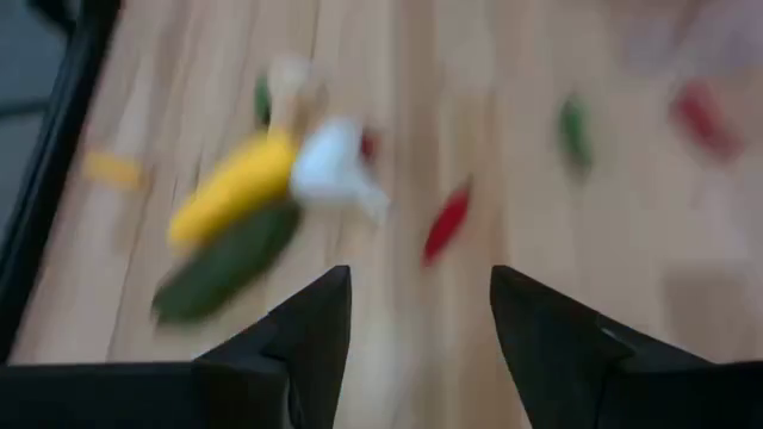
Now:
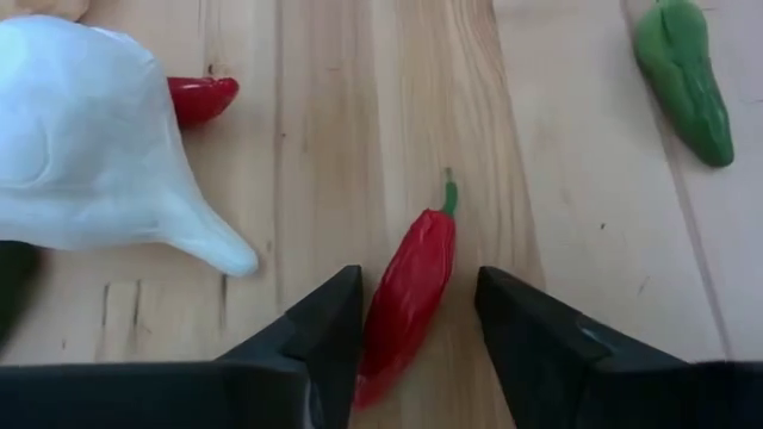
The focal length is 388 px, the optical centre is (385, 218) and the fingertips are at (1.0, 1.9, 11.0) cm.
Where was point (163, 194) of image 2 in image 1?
[358, 183]
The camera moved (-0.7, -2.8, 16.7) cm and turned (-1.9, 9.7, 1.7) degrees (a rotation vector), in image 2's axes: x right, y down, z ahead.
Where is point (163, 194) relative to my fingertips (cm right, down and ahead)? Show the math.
In image 1: (358, 183)
Lens distortion: small
Without the rotation = (358, 183) rotated by (1.9, -9.7, -1.7) degrees = (289, 171)
Shift in x = 289 - 163 = 126 px
Pixels from centre = 289 - 385 = -96 px
Depth = (focal length * move right - pixels from centre * move ahead) / shift = (388 * (-0.7) - (-96) * 16.7) / 126 = (-271.6 - (-1603.2)) / 126 = 1331.6 / 126 = 10.6 cm
Right of the camera = (x - centre x) * depth / focal length = (163 - 385) * 10.6 / 388 = -6.1 cm
Down from the camera = (y - centre y) * depth / focal length = (194 - 218) * 10.6 / 388 = -0.7 cm
Offset = (right, down, depth) - fingertips = (-6.1, -0.7, 10.6) - (1.0, 1.9, 11.0) = (-7.1, -2.6, -0.4) cm
Between the fingers? no
